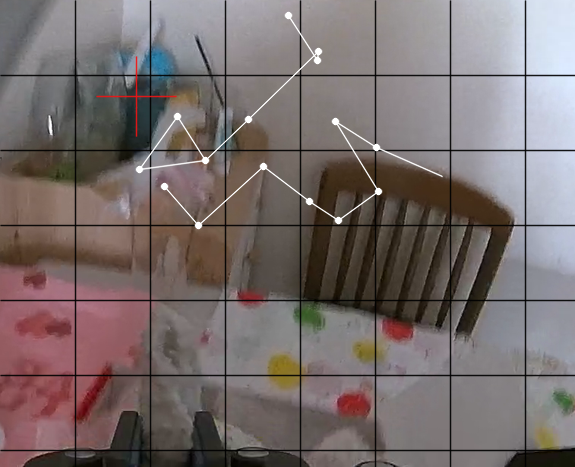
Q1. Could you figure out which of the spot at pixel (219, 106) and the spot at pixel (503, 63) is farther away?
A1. the spot at pixel (503, 63)

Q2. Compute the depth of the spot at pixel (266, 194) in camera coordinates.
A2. 4.3ft

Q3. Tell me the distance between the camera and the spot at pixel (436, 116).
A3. 4.0ft

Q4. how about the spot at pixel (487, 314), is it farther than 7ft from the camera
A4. nope

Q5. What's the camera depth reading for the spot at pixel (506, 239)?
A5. 3.8ft

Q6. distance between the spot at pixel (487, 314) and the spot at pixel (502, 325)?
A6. 0.2ft

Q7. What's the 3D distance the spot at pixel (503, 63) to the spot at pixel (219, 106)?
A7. 2.1ft

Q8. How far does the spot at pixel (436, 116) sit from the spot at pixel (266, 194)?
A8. 1.4ft

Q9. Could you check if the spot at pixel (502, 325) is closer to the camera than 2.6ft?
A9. nope

